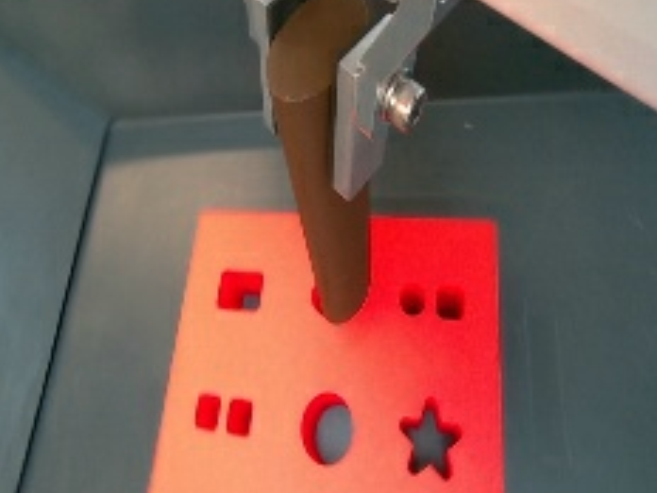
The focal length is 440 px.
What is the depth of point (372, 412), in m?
0.290
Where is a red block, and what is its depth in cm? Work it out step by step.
Position in the image: (256, 372)
Opposite edges: (165, 402), (499, 402)
Apparent span = 499 − 165 = 334 px
Physical span ≈ 22.9 cm
Depth = focal length × physical span ÷ apparent span = 440 × 22.9 ÷ 334 = 30.2 cm
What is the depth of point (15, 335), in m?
0.399
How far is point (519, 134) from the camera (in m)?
0.378
